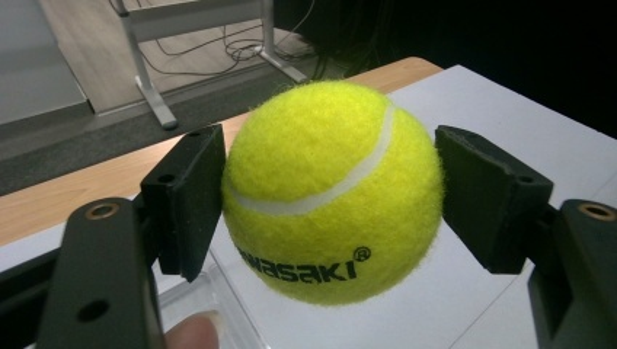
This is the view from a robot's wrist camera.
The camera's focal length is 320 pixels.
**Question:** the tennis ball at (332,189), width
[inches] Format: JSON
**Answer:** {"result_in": 2}

